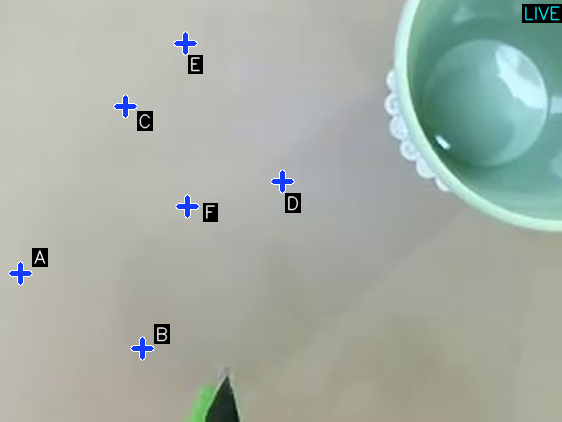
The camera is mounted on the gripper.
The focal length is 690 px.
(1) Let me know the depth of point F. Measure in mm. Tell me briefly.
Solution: The camera sees point F at a depth of 352mm.
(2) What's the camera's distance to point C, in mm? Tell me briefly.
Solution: Relative to the camera, point C sits at a depth of 352mm.
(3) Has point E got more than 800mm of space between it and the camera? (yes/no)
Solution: no
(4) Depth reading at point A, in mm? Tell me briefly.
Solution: Along the camera's viewing axis, point A is 372mm out.
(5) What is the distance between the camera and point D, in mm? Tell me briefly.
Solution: Along the camera's viewing axis, point D is 342mm out.
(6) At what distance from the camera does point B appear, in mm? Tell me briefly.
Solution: The distance from the camera to point B is 363mm.
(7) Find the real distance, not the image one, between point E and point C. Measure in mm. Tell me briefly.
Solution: From point E to point C it is 45mm.
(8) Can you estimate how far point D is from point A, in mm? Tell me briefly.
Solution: A string stretched from point A to point D would measure 158mm.
